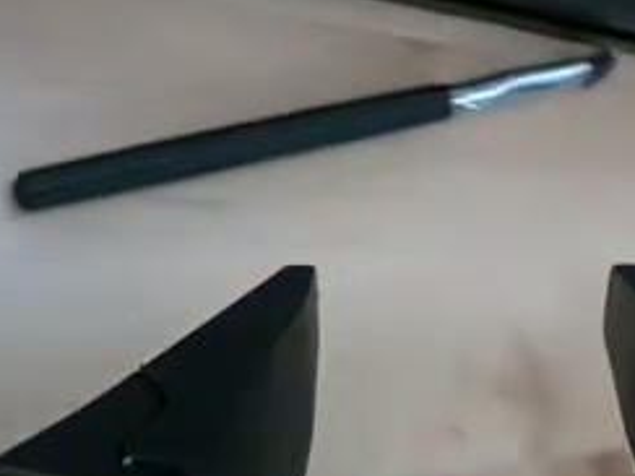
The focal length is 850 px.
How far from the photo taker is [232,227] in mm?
148

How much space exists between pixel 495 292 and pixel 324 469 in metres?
0.051

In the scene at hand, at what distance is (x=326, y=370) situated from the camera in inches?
6.10

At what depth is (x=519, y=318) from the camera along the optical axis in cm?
17.7

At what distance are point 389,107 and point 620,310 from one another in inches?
2.86

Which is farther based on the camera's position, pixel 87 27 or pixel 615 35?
pixel 615 35

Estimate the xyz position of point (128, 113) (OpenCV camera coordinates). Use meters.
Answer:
(-0.031, -0.021, 0.141)

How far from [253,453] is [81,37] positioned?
3.43 inches

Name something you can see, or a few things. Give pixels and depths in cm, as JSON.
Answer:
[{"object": "thin dark-handled paintbrush", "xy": [303, 133], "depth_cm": 15.2}]

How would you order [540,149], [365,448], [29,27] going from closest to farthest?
[29,27]
[365,448]
[540,149]

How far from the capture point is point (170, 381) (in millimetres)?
75

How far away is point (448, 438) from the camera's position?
0.545 feet

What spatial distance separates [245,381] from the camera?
74 mm

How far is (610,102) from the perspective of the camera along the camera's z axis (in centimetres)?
19.5

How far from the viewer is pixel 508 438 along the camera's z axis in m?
0.173

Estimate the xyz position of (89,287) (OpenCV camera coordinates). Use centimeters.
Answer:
(-3.5, 0.7, 13.6)

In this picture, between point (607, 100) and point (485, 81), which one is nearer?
point (485, 81)
